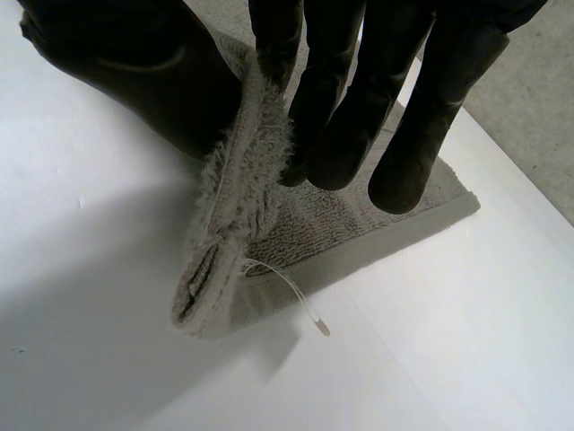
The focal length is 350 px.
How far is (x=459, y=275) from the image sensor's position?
284mm

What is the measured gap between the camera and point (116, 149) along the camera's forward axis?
17.5cm

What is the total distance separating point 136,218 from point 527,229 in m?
0.46

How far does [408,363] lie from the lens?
0.20m

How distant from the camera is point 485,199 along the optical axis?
1.340 feet

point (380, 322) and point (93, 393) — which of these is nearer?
point (93, 393)

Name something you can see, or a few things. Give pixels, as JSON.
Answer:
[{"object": "loose thread", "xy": [324, 329]}]

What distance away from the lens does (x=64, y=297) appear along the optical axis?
12.8cm

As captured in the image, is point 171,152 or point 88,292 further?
point 171,152

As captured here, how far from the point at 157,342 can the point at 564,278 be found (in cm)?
46.4

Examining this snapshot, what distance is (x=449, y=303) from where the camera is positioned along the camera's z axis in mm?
256

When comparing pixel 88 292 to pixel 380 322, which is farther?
pixel 380 322

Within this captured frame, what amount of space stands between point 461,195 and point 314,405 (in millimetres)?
299

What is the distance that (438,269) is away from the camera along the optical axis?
0.27m

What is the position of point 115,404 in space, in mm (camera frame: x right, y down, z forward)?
(-57, 65, 119)

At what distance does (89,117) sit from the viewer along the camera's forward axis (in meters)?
0.18

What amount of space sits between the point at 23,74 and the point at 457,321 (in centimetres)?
30.0

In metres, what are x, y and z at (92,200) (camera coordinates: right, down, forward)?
(-0.084, -0.005, 0.155)
